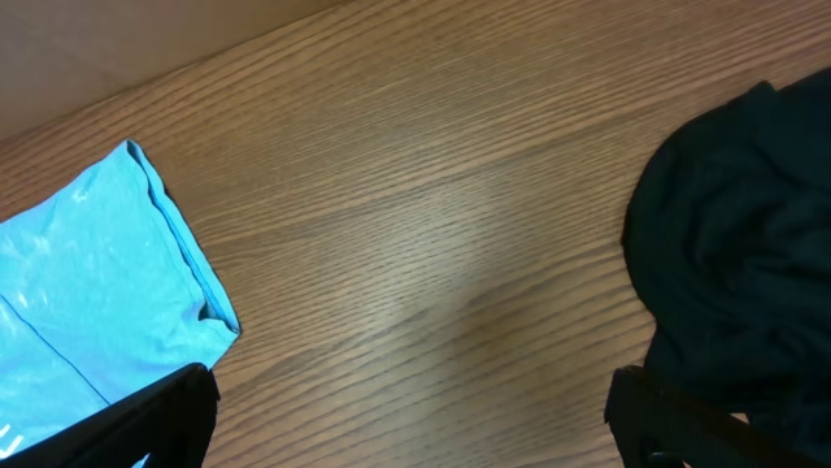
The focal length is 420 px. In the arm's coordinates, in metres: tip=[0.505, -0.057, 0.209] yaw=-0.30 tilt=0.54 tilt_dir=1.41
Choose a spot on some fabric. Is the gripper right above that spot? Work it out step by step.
Fabric: at (117, 311)
Where the gripper would land: (437, 311)
Offset right in the image ≈ -0.255 m
Offset up in the image ≈ -0.006 m
Image right, in the arm's axes = (cos(yaw), sin(yaw)) = (cos(-0.30), sin(-0.30)) = (0.955, -0.296)
Image up, in the arm's axes = (-sin(yaw), cos(yaw)) = (0.296, 0.955)
Move = offset right * image right + offset up * image up = -0.255 * (0.955, -0.296) + (-0.006) * (0.296, 0.955) = (-0.245, 0.070) m
Goal = tip + move = (0.505, -0.057) + (-0.245, 0.070) = (0.260, 0.013) m
Length of the move = sqrt((-0.245)^2 + 0.070^2) = 0.255 m
Lined up (within 0.02 m)? 0.255 >= 0.02, so no
